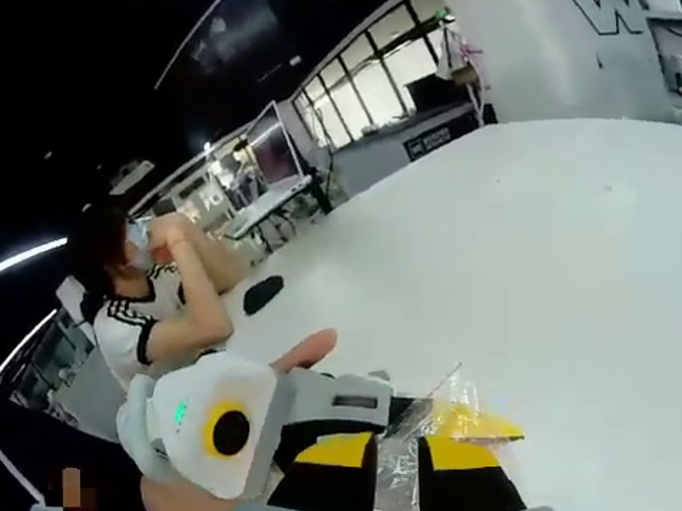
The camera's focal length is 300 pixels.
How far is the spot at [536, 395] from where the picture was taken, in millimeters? 174 millimeters
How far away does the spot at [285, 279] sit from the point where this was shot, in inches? 25.6 inches
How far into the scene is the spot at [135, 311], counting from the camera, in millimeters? 556 millimeters
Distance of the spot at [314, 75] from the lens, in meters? 4.913 meters
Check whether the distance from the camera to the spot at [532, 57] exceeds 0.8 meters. yes
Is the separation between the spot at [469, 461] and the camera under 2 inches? no
